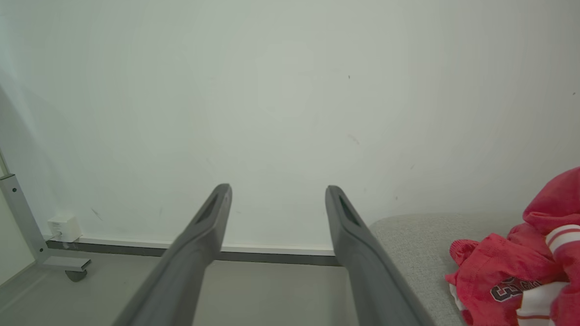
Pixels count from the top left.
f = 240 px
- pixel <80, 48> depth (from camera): 63.9 cm
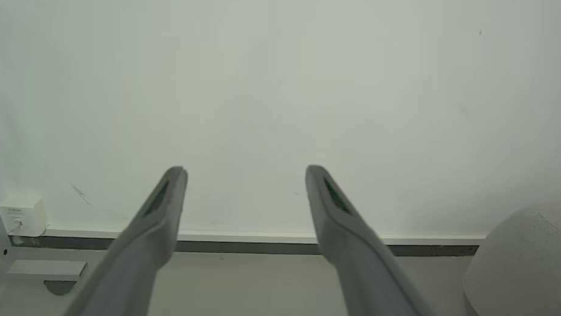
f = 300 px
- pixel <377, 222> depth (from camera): 82.3 cm
